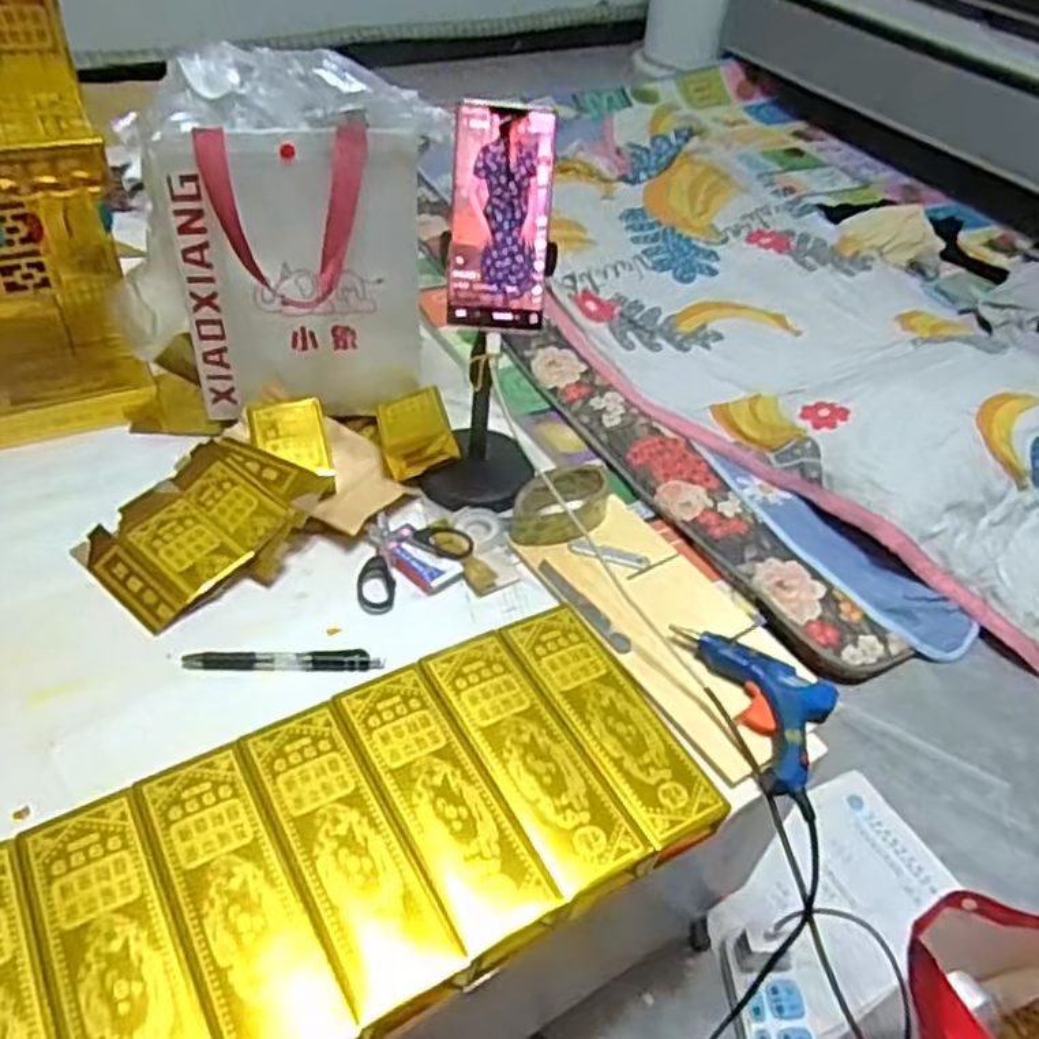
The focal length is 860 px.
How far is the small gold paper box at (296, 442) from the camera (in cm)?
77.4
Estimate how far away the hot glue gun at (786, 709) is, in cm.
64.1
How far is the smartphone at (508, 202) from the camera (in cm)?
62.6
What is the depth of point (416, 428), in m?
0.796
